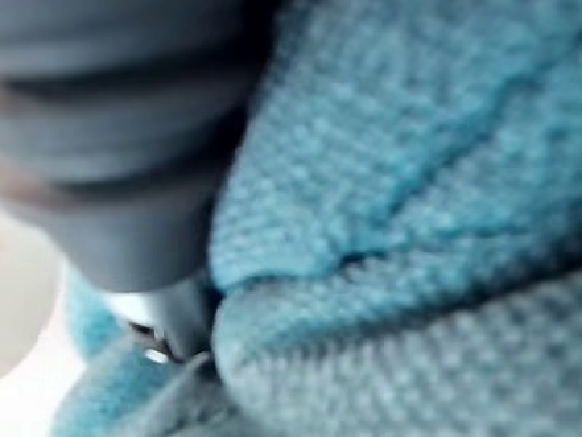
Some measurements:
> Estimate depth: the spot at column 577, row 392.
about 46 mm
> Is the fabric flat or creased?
creased and bunched
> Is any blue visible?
Yes, there is blue in view.
> How far off is the spot at column 61, row 233 from whoever took this picture?
about 81 mm
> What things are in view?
blue-grey knit fabric, dark ridged object with a metallic tip
> Range to the blue knit @ column 470, row 246?
about 61 mm
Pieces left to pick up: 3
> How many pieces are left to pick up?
There are 3 pieces left to pick up.
